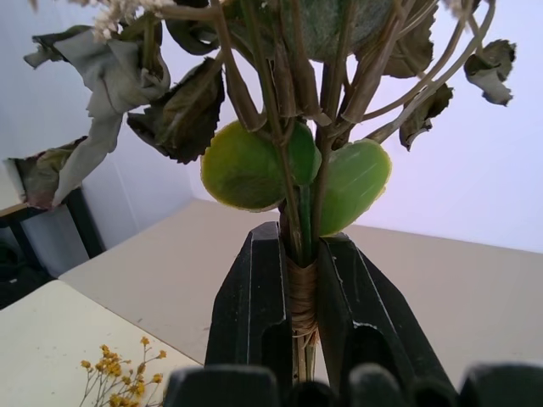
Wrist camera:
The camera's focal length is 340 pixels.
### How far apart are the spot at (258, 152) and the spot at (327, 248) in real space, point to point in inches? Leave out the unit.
1.1

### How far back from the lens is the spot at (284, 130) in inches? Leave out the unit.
2.9

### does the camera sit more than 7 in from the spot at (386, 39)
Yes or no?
no

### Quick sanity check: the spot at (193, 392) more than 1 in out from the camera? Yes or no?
yes

